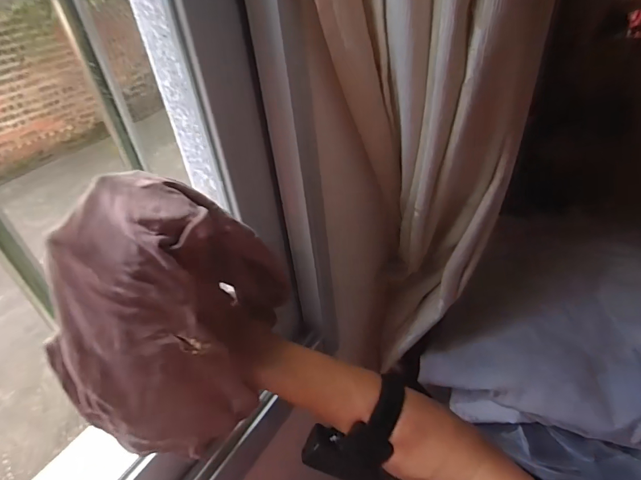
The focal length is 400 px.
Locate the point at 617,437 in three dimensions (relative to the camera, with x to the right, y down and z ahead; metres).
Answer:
(0.336, 0.224, 0.449)

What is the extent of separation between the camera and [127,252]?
256mm

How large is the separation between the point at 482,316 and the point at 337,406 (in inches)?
13.37

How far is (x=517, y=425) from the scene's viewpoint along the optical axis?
1.676ft

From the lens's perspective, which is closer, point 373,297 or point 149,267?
point 149,267

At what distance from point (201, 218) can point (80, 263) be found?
0.078 m

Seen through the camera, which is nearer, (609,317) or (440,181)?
(440,181)

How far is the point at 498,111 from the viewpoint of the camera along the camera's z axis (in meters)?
0.340

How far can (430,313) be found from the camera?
0.525 meters

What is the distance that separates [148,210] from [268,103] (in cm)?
15.7

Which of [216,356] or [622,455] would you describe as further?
[622,455]

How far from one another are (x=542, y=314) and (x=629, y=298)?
14.5cm

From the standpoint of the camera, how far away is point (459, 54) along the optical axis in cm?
30.1

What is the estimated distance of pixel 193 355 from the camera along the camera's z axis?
0.930 feet

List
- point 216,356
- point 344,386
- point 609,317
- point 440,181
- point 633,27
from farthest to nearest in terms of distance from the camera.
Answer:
1. point 633,27
2. point 609,317
3. point 440,181
4. point 344,386
5. point 216,356

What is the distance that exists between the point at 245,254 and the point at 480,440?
0.252 meters

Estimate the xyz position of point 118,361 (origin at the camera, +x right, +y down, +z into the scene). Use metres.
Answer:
(-0.133, 0.080, 0.261)

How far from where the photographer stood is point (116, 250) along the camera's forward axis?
256mm

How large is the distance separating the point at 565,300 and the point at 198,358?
0.509 m

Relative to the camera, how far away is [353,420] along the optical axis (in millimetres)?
326

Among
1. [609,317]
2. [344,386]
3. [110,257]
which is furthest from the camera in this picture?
[609,317]

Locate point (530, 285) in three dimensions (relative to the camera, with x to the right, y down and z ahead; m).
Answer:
(0.305, 0.066, 0.575)

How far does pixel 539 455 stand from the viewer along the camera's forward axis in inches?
19.13
